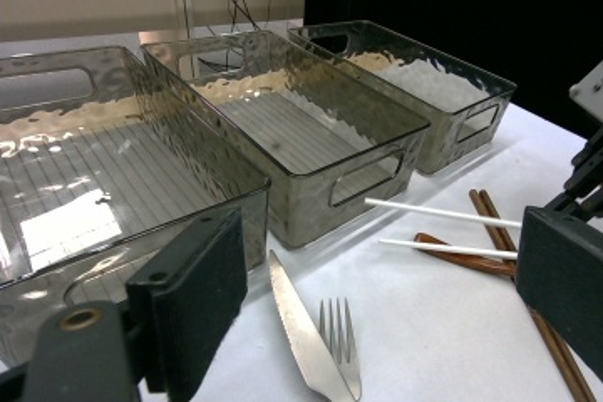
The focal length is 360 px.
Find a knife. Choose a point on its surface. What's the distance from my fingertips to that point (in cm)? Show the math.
Where the fingertips would meet: pixel (384, 225), depth: about 11.4 cm
Knife: pixel (325, 381), depth: about 20.7 cm
Forward = object depth - fingertip depth = 20.7 - 11.4 = 9.3 cm
Right of the fingertips: about -2.5 cm
Down from the fingertips: about 9.5 cm
Total distance = sqrt(forward^2 + right^2 + down^2) = sqrt(9.3^2 + (-2.5)^2 + 9.5^2) = 13.5 cm
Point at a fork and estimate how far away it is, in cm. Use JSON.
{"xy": [342, 345], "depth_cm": 23.7}
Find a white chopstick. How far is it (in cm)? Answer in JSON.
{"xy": [489, 221], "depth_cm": 33.5}
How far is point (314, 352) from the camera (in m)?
0.22
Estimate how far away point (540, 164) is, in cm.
45.4
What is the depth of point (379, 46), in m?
0.56
